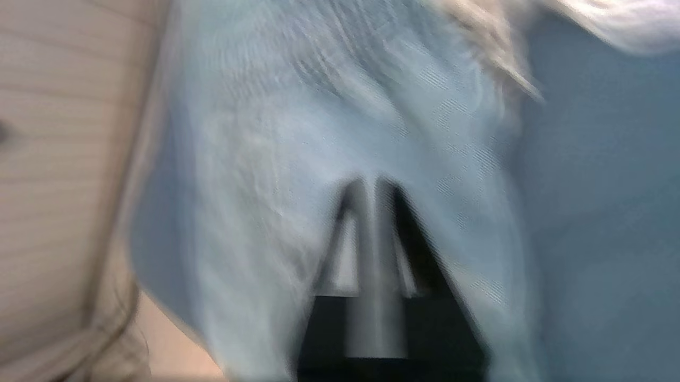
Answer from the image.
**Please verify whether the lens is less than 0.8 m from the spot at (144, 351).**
No.

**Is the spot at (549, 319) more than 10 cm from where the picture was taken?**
Yes.

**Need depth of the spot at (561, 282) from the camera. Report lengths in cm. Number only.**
17.6

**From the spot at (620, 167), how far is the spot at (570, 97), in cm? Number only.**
4.0

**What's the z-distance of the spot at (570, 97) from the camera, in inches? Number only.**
6.4

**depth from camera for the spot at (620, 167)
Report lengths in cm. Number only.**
15.7

